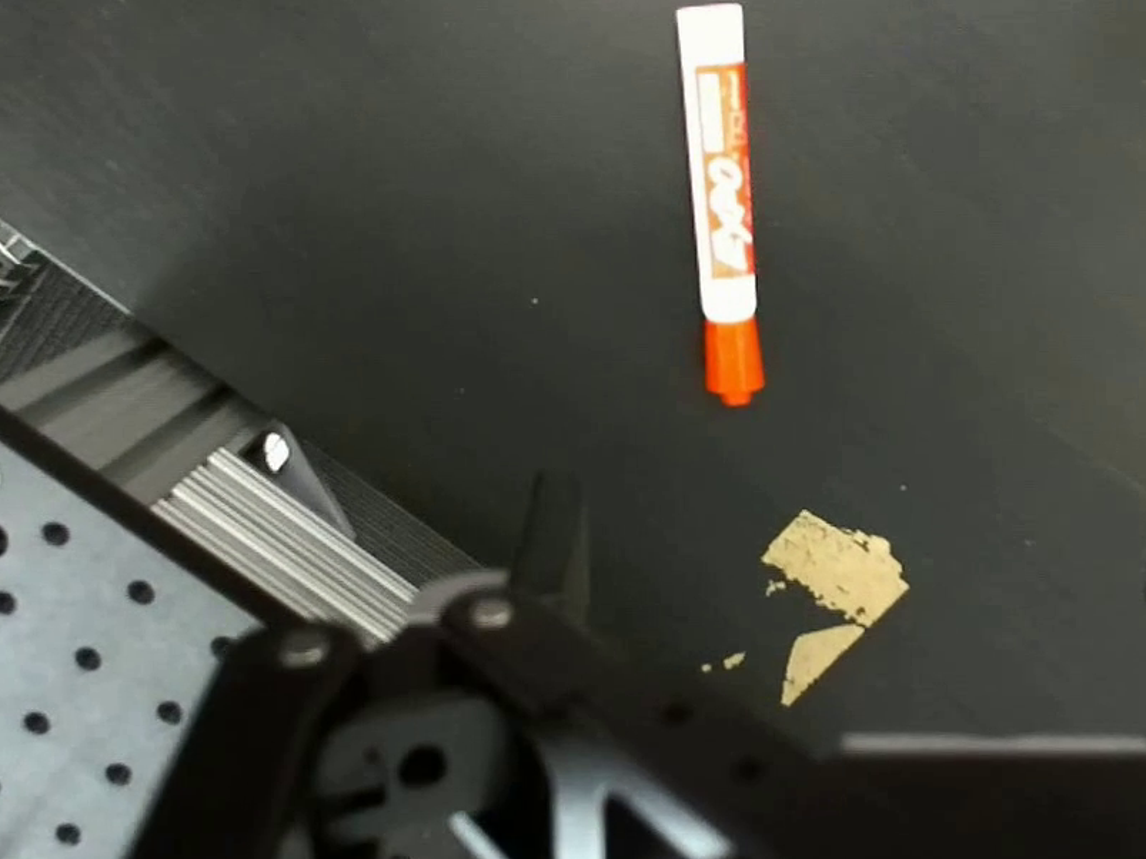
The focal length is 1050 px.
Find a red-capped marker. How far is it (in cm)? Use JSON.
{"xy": [725, 203], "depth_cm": 32.5}
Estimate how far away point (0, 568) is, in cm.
26.3
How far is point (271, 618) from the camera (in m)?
0.269
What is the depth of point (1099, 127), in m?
0.334
